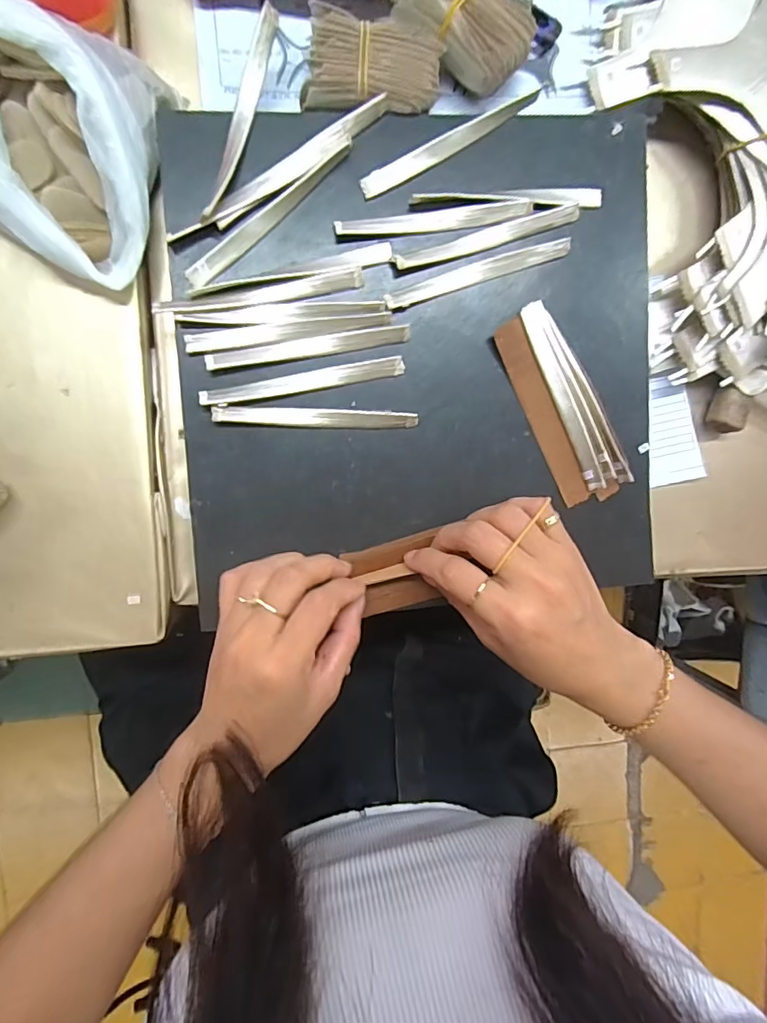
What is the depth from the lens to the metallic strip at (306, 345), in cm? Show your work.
Opposite edges: (206, 365), (409, 332)
True size across the line of sight ~ 12.3 cm
Apparent size = sqrt((409 - 206)**2 + (365 - 332)**2) = 206 px
Focal length ~ 500 px
Distance from the camera = focal length * true size / apparent size = 500 * 12.3 / 206 = 29.9 cm
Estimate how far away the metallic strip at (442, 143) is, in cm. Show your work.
Opposite edges: (362, 192), (537, 97)
True size across the line of sight ~ 12.0 cm
Apparent size = sqrt((537 - 362)**2 + (192 - 97)**2) = 199 px
Distance from the camera = focal length * true size / apparent size = 500 * 12.0 / 199 = 30.2 cm
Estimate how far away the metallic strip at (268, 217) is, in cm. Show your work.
Opposite edges: (189, 285), (351, 144)
True size across the line of sight ~ 12.5 cm
Apparent size = sqrt((351 - 189)**2 + (285 - 144)**2) = 215 px
Distance from the camera = focal length * true size / apparent size = 500 * 12.5 / 215 = 29.1 cm
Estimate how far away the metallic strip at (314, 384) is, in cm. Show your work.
Opposite edges: (199, 403), (404, 364)
True size across the line of sight ~ 12.6 cm
Apparent size = sqrt((404 - 199)**2 + (403 - 364)**2) = 209 px
Distance from the camera = focal length * true size / apparent size = 500 * 12.6 / 209 = 30.1 cm
